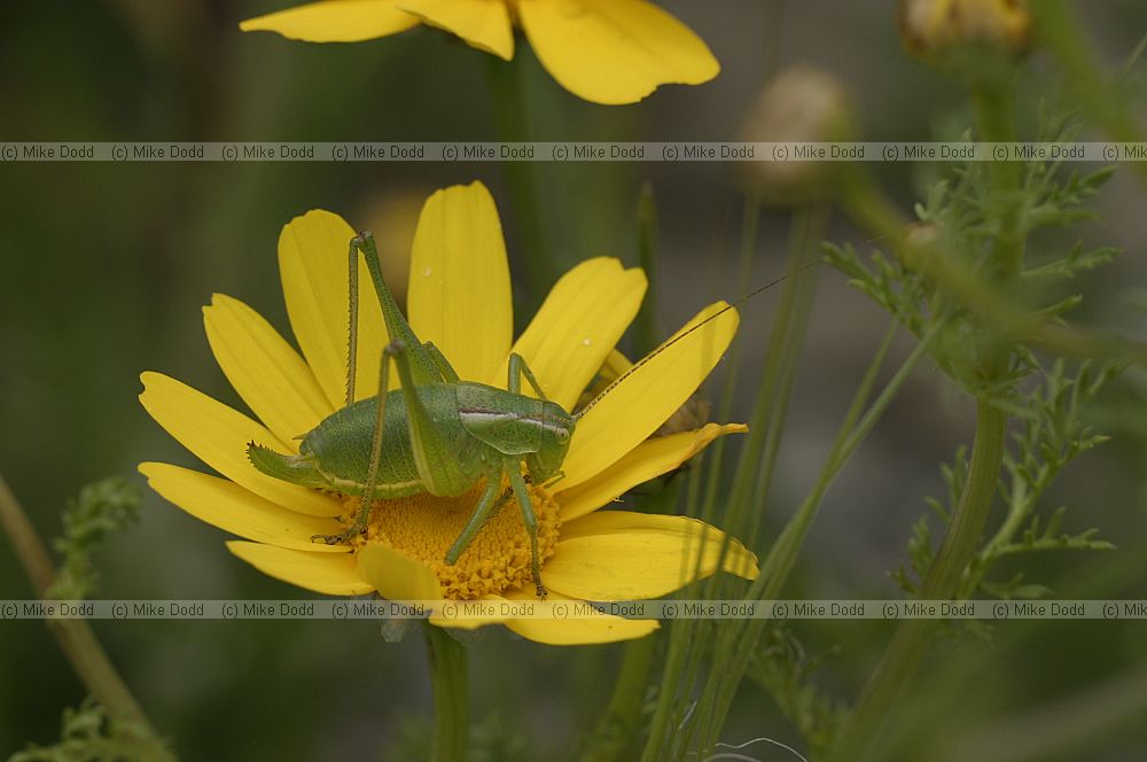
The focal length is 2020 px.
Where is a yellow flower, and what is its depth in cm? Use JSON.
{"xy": [475, 352], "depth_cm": 16.4}
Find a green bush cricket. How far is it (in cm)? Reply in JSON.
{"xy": [436, 429], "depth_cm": 14.7}
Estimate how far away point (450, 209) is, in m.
0.162
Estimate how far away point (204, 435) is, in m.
0.148
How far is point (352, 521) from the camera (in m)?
0.152
